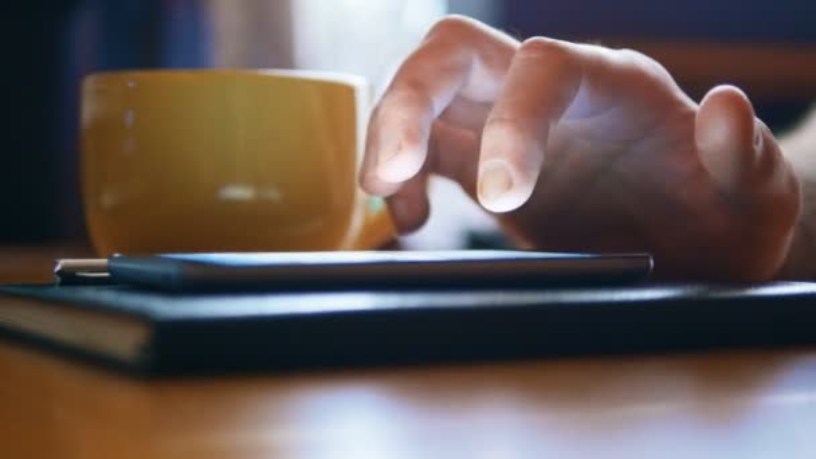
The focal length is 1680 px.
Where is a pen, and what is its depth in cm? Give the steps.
Position in the image: (82, 271)
Edges: (54, 271), (109, 274)
Size in pixels = sqrt((109 - 54)^2 + (274 - 271)^2) = 55 px
Actual size ≈ 1.5 cm
Depth = focal length * actual size / size in pixels = 1680 * 1.5 / 55 = 45.8 cm
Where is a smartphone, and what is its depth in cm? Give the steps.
Position in the image: (372, 270)
Edges: (58, 274), (650, 266)
Size in pixels = sqrt((650 - 58)^2 + (274 - 266)^2) = 592 px
Actual size ≈ 14.5 cm
Depth = focal length * actual size / size in pixels = 1680 * 14.5 / 592 = 41.1 cm
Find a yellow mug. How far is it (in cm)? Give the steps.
Position in the image: (226, 161)
Edges: (83, 153), (357, 167)
Size in pixels = sqrt((357 - 83)^2 + (167 - 153)^2) = 274 px
Actual size ≈ 9.5 cm
Depth = focal length * actual size / size in pixels = 1680 * 9.5 / 274 = 58.2 cm
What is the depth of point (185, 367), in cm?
37.1
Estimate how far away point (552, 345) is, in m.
0.400
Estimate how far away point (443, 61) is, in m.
0.565
